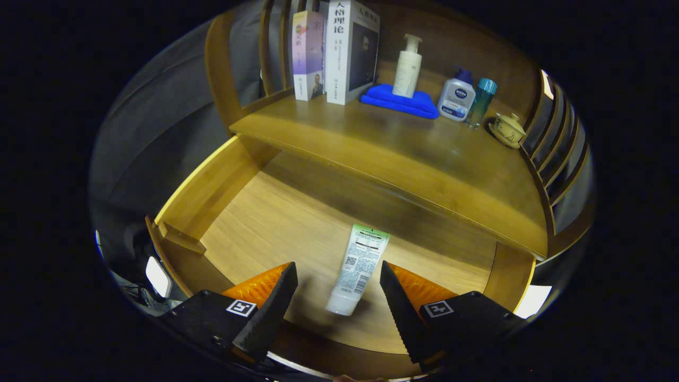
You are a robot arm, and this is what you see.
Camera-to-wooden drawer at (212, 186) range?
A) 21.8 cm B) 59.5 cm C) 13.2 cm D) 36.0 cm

A

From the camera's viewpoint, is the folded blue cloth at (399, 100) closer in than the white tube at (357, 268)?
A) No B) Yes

A

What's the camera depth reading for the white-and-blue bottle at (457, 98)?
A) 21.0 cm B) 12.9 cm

A

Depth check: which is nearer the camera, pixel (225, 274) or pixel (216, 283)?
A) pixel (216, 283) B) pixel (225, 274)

A

